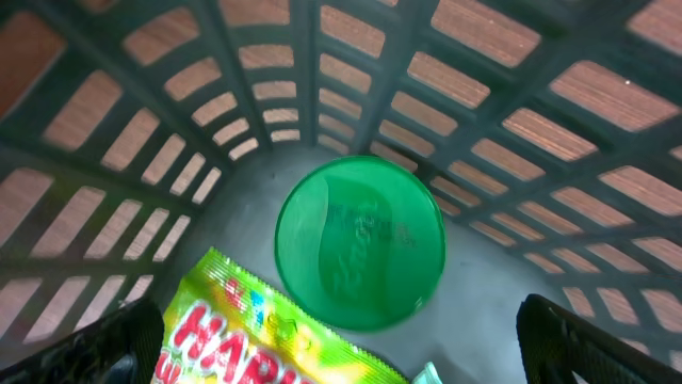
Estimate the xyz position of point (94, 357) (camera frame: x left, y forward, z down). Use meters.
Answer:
(0.049, 0.068, 0.033)

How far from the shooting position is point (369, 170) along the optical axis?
0.447 ft

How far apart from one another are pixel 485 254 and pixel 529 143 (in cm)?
11.4

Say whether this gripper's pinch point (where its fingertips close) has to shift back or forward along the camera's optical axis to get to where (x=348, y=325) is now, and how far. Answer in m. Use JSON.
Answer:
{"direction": "forward", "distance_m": 0.030}

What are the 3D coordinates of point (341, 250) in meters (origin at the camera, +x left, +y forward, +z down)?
(0.000, 0.130, 0.022)

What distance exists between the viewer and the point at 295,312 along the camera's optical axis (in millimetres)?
195

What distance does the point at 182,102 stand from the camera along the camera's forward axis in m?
0.14

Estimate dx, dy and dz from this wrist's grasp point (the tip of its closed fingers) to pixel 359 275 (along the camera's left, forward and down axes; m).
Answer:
(-0.008, 0.032, -0.003)

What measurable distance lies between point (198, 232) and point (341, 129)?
10.3 centimetres

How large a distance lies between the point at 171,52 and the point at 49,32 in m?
0.03

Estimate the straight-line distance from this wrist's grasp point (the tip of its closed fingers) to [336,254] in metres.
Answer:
0.04

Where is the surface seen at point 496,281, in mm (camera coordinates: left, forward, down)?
(-93, 207, 53)

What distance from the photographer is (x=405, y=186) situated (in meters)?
0.14

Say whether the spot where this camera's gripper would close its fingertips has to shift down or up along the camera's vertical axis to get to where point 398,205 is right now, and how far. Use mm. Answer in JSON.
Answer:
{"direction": "up", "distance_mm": 29}

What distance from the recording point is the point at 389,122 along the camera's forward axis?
0.479 ft

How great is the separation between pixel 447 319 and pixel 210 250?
0.474 feet

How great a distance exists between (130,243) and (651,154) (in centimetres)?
19.3

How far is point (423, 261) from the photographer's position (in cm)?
12.8

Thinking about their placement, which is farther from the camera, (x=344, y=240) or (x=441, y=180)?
(x=441, y=180)

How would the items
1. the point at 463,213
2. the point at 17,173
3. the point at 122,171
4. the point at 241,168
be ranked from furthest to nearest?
1. the point at 241,168
2. the point at 463,213
3. the point at 122,171
4. the point at 17,173

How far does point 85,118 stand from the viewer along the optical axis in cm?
10.9

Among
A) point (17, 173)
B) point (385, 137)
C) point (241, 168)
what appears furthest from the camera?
point (241, 168)

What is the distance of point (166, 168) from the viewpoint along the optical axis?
0.516 ft

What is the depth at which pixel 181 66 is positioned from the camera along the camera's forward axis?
12.3 centimetres

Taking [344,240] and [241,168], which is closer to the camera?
[344,240]

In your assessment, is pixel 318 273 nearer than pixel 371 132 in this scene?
Yes

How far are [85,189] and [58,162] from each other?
17 mm
